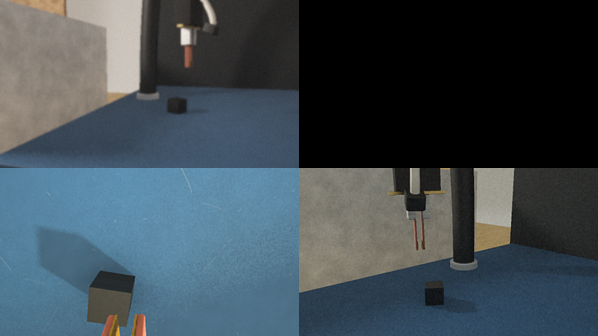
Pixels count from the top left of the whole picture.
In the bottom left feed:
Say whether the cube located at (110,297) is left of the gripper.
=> Yes.
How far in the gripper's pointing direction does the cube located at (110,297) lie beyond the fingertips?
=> 9.7 cm.
